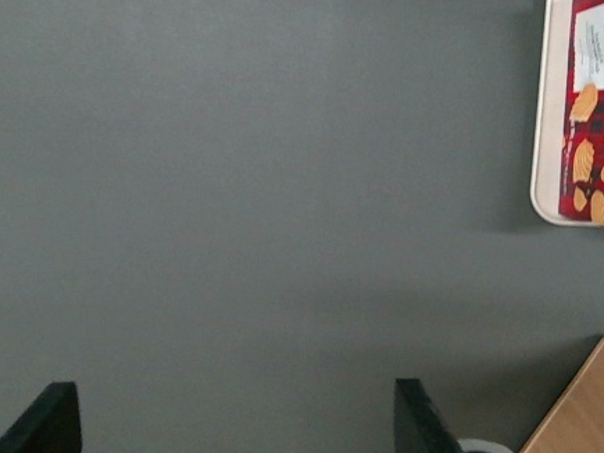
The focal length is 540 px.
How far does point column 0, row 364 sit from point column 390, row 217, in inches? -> 18.7
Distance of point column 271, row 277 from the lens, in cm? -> 58.1
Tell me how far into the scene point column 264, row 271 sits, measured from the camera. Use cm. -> 58.0
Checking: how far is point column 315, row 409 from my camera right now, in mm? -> 604
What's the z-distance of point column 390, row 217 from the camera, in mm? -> 566
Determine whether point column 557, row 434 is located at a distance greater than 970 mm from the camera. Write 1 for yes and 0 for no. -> 0
